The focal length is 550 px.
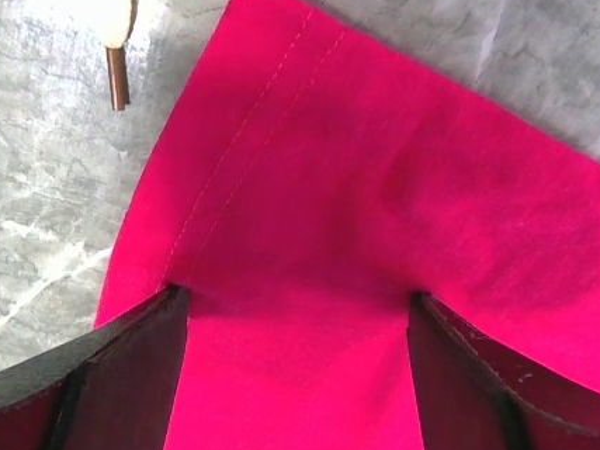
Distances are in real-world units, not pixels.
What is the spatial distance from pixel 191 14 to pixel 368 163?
0.048 metres

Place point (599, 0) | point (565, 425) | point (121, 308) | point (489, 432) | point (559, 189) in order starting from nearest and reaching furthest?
point (565, 425)
point (489, 432)
point (599, 0)
point (559, 189)
point (121, 308)

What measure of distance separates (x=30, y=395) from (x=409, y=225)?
89 mm

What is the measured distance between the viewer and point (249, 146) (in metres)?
0.124

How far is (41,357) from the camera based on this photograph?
0.315 ft

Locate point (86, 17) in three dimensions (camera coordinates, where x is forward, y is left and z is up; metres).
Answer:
(0.108, 0.041, 0.040)

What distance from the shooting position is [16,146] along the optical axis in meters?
0.127

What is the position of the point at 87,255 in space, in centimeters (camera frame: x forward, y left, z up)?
(14.6, 5.6, -0.8)

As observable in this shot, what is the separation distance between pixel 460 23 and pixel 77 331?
0.439 feet

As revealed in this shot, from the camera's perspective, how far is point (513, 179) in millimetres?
125

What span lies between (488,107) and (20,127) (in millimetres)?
102

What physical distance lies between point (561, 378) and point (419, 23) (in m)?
0.069

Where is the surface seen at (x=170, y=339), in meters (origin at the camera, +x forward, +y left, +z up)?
(0.135, 0.031, -0.028)

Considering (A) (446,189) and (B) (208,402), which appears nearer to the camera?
(A) (446,189)

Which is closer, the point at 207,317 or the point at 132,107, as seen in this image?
the point at 132,107

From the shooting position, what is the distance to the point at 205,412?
18.0 cm

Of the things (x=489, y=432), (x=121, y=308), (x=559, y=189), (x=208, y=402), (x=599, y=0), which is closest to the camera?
(x=489, y=432)

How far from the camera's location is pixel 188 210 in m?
0.135

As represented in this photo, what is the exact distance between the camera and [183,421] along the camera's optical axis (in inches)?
7.17

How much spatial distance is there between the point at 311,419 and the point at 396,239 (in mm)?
78

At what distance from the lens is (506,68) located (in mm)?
110

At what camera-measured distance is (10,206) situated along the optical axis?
13.7 centimetres
